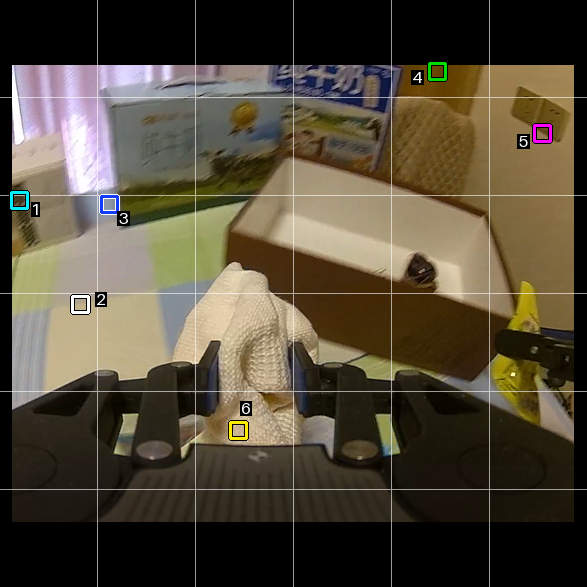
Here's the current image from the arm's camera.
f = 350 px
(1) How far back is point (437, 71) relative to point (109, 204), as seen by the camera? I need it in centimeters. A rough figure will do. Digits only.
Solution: 17
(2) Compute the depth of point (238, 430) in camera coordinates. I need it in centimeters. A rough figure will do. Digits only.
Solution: 13
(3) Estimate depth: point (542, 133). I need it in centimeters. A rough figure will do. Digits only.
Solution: 68
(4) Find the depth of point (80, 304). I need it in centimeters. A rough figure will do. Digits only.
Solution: 39
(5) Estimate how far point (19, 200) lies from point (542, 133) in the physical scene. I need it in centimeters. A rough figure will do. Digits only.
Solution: 114
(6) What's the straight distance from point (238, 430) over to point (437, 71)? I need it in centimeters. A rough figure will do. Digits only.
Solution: 94
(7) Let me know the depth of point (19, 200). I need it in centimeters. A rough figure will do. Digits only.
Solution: 36
